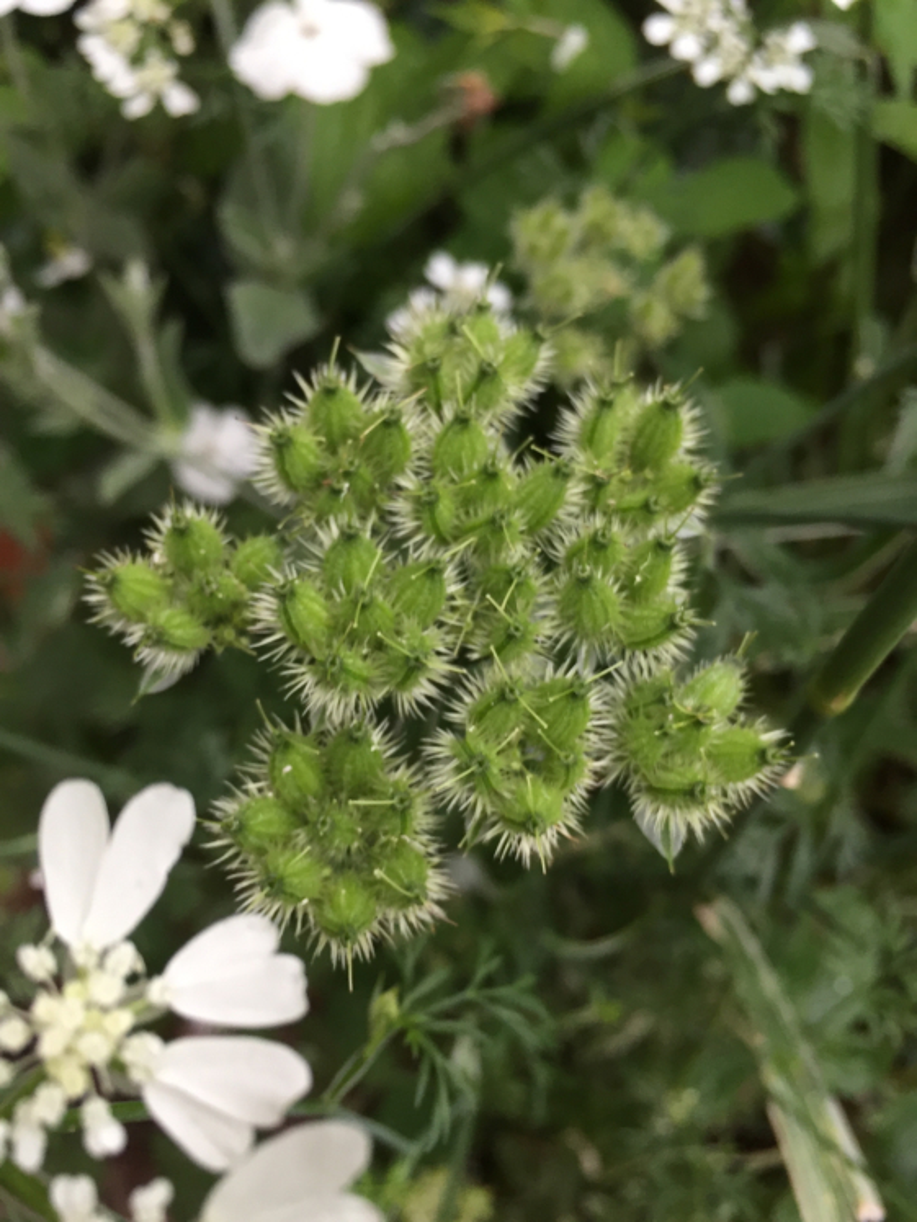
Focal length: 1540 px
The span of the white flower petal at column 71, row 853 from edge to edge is 6mm.
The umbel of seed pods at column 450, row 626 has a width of 63mm.
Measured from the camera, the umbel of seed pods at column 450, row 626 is 154mm away.
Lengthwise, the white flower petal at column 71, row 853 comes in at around 14mm.
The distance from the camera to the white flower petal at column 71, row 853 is 139mm.
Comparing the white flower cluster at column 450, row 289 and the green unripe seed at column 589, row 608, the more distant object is the white flower cluster.
